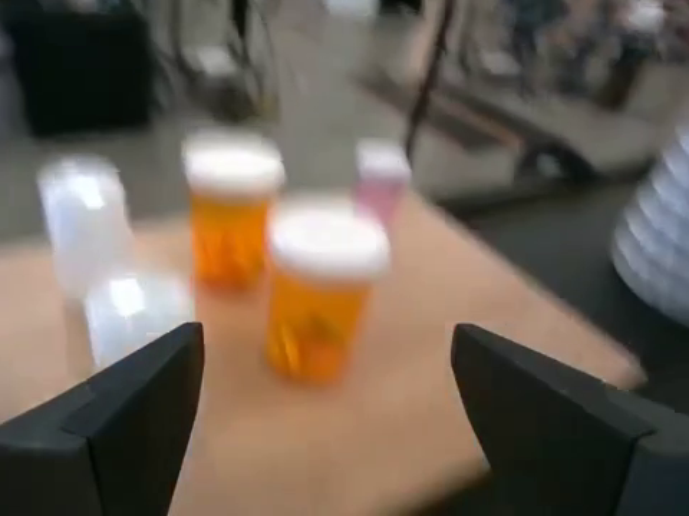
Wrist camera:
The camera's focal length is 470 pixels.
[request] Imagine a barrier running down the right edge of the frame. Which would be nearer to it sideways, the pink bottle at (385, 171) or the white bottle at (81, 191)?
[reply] The pink bottle.
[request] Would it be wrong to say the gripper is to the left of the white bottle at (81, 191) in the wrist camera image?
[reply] Yes.
